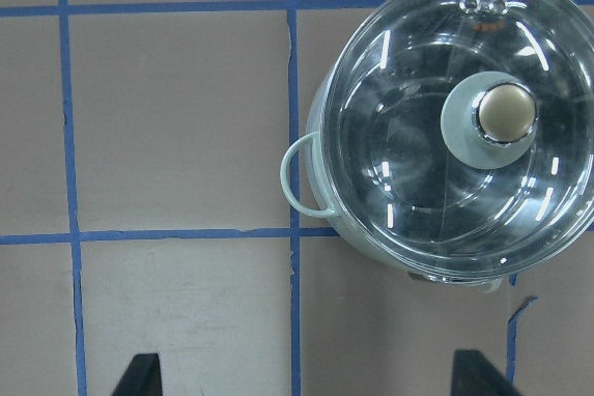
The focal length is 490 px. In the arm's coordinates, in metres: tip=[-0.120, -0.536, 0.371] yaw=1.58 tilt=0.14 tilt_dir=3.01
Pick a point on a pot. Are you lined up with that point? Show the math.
Pot: pixel (447, 142)
Where the gripper would land: (282, 260)
Gap right in the image ≈ 0.117 m
Gap up in the image ≈ 0.100 m
Image right, in the arm's axes = (cos(yaw), sin(yaw)) = (cos(1.58), sin(1.58)) = (-0.009, 1.000)
Image up, in the arm's axes = (-sin(yaw), cos(yaw)) = (-1.000, -0.009)
Move = gap right × image right + gap up × image up = 0.117 × (-0.009, 1.000) + 0.100 × (-1.000, -0.009) = (-0.101, 0.116) m
Target = tip + move = (-0.120, -0.536) + (-0.101, 0.116) = (-0.221, -0.420) m
Length of the move = √((-0.101)² + 0.116²) = 0.154 m
Lined up (within 0.02 m)? 0.154 ≥ 0.02, so no
